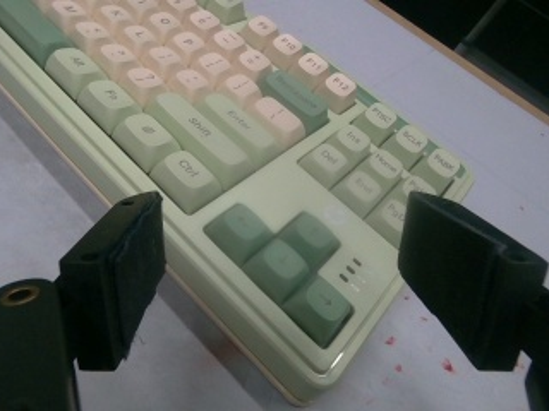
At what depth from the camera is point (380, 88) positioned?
299mm

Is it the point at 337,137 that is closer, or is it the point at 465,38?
the point at 337,137

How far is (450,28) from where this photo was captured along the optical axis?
4.877ft

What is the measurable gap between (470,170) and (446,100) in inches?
5.94

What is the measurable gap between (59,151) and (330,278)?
121 millimetres

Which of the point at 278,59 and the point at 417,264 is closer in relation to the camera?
the point at 417,264

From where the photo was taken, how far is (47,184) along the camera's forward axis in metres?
0.14

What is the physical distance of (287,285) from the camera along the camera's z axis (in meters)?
0.12

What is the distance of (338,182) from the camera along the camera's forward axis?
16.8 cm

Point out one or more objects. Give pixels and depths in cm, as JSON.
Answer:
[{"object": "arrow keys", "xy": [280, 257], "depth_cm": 12.8}]

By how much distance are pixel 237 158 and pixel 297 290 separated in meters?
0.06

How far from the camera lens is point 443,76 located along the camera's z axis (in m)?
0.36

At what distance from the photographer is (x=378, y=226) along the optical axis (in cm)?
15.9

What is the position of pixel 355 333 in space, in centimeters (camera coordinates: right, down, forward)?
(2.8, 4.4, 12.9)

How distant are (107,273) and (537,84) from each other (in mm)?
1729

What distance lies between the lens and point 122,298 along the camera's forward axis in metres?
0.07

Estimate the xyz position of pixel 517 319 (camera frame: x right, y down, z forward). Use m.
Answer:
(0.046, 0.022, 0.073)

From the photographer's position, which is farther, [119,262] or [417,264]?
[417,264]
